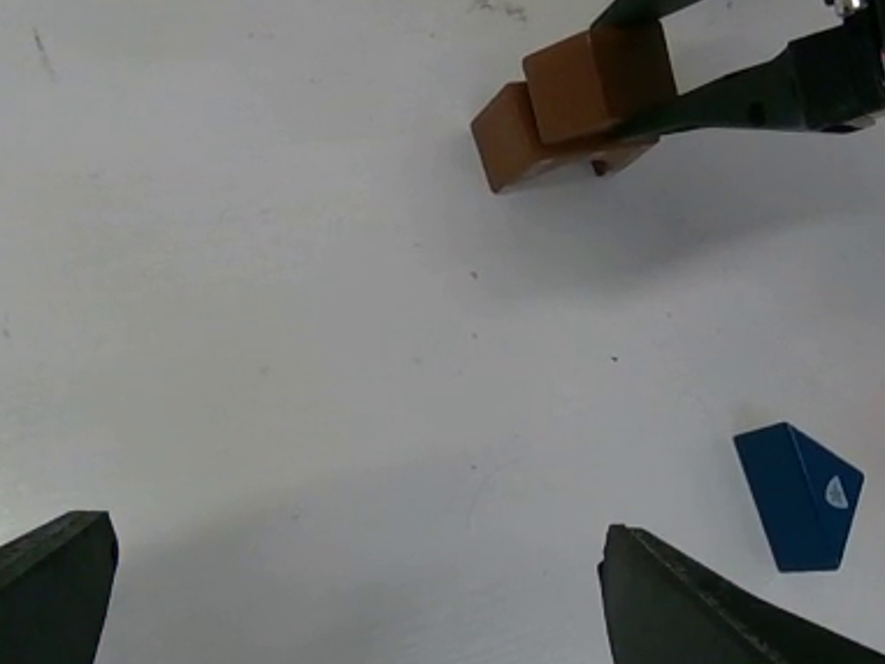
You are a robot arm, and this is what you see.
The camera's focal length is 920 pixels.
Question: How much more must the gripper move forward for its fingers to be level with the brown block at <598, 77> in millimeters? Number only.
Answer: 198

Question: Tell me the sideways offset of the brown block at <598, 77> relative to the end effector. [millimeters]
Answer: 73 right

